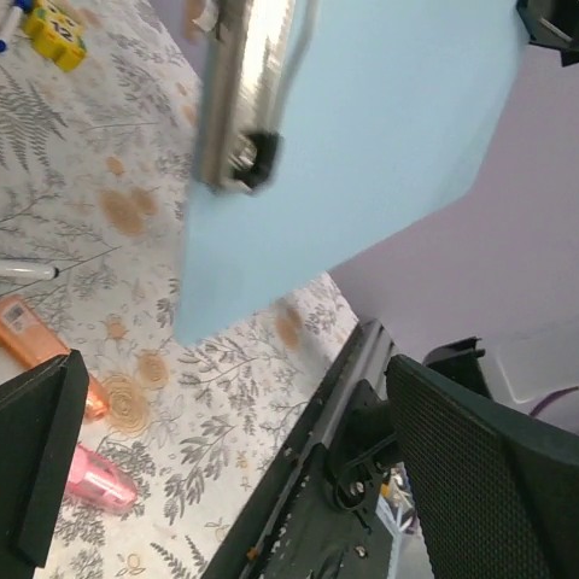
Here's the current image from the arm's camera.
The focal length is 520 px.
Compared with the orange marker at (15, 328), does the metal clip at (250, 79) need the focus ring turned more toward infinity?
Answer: No.
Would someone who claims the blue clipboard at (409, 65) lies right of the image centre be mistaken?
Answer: No.
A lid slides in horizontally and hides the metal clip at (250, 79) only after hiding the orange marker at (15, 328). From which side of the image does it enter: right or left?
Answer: Left.
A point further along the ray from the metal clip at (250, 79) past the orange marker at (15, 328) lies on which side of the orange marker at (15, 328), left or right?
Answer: Left.
